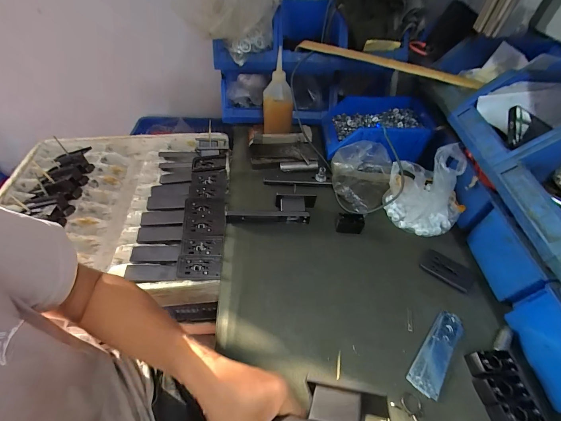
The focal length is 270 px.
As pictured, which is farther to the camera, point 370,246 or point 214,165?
point 214,165

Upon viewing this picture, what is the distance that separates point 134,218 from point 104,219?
9.4 cm

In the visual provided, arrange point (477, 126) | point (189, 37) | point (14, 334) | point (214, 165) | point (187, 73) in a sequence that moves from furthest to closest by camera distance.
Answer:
1. point (187, 73)
2. point (214, 165)
3. point (189, 37)
4. point (477, 126)
5. point (14, 334)

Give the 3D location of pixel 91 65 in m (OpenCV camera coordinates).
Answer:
(-0.757, -0.579, 1.077)

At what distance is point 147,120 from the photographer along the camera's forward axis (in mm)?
1226

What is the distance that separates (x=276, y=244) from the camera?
1.747 feet

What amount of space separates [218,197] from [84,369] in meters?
0.372

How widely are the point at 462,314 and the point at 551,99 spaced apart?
0.412 meters

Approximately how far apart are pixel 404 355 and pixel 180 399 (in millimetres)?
371

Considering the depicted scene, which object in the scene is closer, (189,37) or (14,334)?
(14,334)

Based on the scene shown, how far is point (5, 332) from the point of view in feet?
0.775

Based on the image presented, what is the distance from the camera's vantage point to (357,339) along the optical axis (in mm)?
421

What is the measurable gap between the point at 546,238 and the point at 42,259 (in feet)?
1.949

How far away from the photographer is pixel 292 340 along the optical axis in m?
0.415

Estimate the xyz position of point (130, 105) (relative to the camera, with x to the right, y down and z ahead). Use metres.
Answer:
(-0.659, -0.461, 1.183)

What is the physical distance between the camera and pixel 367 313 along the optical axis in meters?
0.450

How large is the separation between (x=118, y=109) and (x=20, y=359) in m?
1.264

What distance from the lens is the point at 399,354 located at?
1.353ft

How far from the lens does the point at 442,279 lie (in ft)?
1.627

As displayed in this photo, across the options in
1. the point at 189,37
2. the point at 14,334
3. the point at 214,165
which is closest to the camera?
the point at 14,334

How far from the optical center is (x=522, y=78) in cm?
46.7

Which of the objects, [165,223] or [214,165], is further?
[214,165]

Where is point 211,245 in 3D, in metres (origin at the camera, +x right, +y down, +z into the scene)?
(-0.140, 0.071, 0.545)
